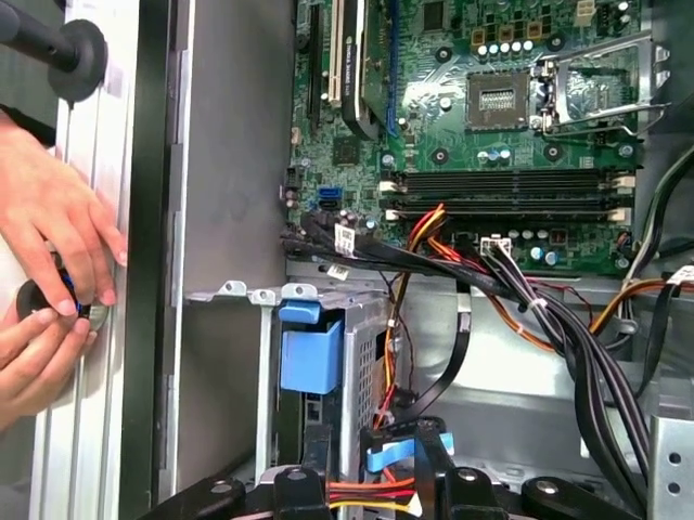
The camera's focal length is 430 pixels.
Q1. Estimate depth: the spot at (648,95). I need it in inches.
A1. It's about 9.8 in away.

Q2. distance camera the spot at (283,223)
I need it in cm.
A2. I'd estimate 34.4 cm.

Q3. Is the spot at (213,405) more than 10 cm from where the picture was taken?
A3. Yes

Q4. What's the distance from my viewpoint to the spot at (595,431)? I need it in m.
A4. Its depth is about 0.185 m.

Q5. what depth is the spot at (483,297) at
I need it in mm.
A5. 317 mm, roughly.

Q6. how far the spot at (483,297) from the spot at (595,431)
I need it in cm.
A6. It's about 14.1 cm.

